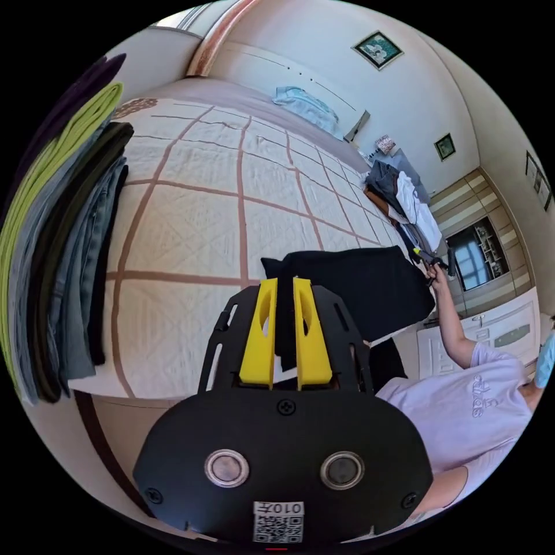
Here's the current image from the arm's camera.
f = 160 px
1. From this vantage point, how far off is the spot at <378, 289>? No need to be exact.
49 centimetres
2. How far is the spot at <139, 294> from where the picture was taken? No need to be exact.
18 centimetres
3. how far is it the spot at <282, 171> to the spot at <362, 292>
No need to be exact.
46 centimetres
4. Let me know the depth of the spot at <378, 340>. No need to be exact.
47 centimetres
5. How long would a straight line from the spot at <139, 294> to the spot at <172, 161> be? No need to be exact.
33 centimetres
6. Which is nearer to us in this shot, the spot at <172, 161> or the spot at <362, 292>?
The spot at <172, 161>
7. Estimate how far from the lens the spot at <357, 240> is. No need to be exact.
54 centimetres
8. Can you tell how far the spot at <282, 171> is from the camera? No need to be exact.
47 centimetres
